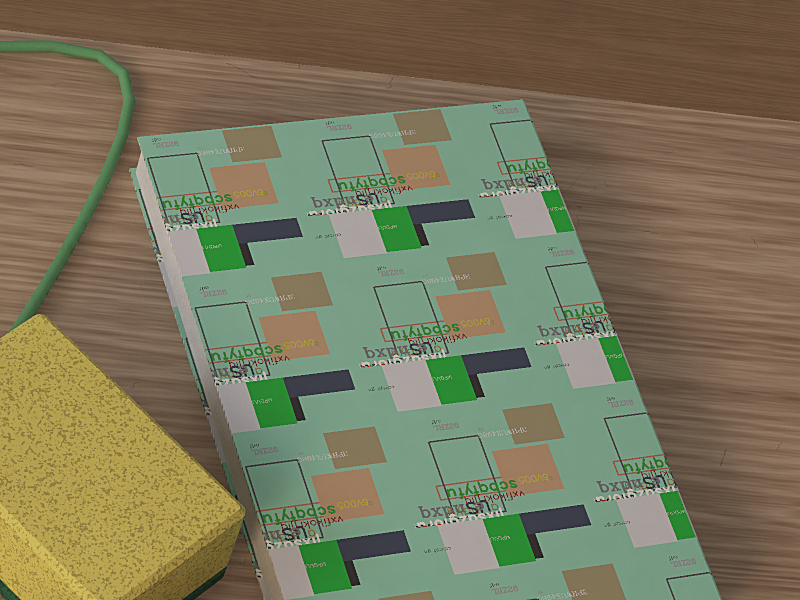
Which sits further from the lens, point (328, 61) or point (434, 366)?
Point (328, 61)
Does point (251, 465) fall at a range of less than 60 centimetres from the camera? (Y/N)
N
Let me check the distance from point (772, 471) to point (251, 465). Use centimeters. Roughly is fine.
~17 centimetres
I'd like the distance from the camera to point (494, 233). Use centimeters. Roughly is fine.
~107 centimetres
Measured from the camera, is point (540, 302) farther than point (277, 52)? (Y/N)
N
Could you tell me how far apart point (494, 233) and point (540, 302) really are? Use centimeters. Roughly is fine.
~3 centimetres
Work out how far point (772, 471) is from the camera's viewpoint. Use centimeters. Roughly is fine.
~107 centimetres
